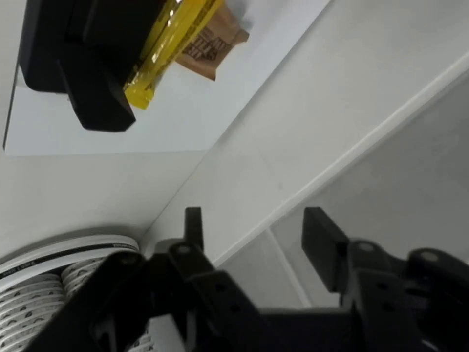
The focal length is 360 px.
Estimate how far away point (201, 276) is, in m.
0.100
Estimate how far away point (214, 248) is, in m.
0.399
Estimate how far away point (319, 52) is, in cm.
27.8
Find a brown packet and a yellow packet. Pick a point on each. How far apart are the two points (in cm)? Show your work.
Brown packet: at (222, 34), depth ~ 22.6 cm
Yellow packet: at (185, 15), depth ~ 20.1 cm
Difference in the image plane ~ 2.3 cm
Depth difference = 22.6 - 20.1 = 2.5 cm
Total distance = sqrt(difference in the image plane**2 + depth difference**2) = sqrt(2.3**2 + 2.5**2) = 3.4 cm
